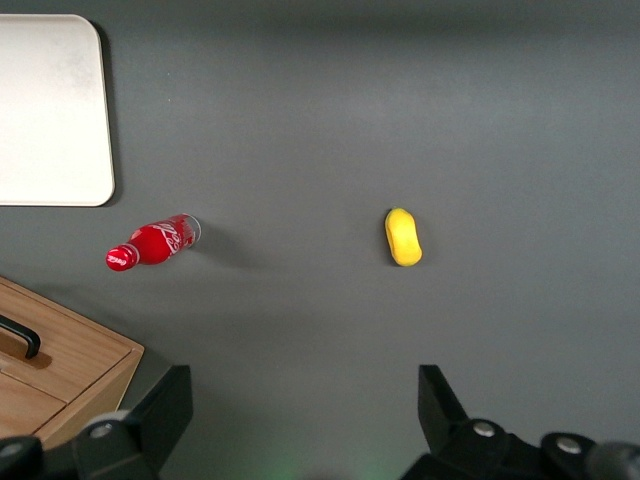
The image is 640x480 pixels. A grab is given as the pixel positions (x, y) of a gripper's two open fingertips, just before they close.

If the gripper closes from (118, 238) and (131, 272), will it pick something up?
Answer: Yes

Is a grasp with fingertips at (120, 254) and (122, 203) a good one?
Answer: No

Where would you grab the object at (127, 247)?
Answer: [[126, 223], [141, 282]]

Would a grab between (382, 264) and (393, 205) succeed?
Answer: No

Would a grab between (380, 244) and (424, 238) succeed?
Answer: Yes

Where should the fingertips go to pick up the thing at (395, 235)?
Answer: [[381, 241], [420, 231]]

